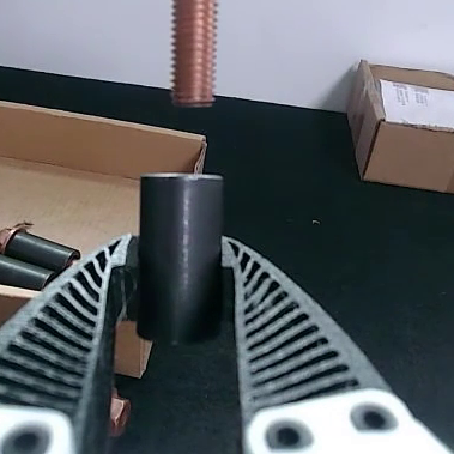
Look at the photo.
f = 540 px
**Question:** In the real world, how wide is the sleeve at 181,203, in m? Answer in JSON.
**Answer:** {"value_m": 0.019}

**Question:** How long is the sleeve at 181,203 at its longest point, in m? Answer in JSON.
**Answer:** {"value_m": 0.037}

